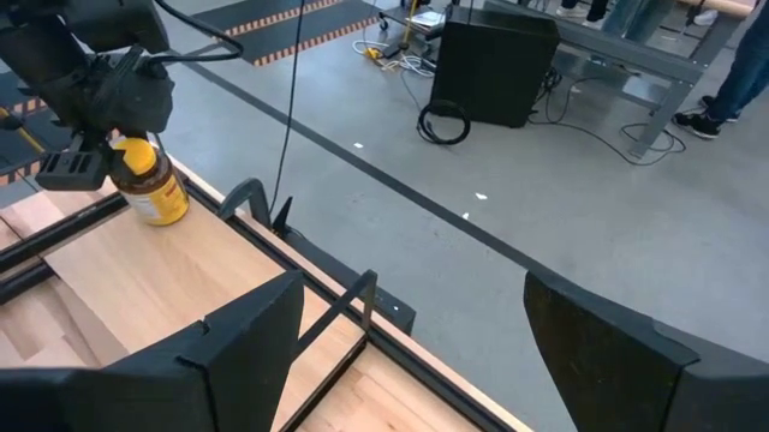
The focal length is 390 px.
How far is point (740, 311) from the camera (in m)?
1.648
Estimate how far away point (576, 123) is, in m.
2.519
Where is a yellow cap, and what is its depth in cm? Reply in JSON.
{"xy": [139, 157], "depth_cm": 48.3}
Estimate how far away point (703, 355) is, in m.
0.061
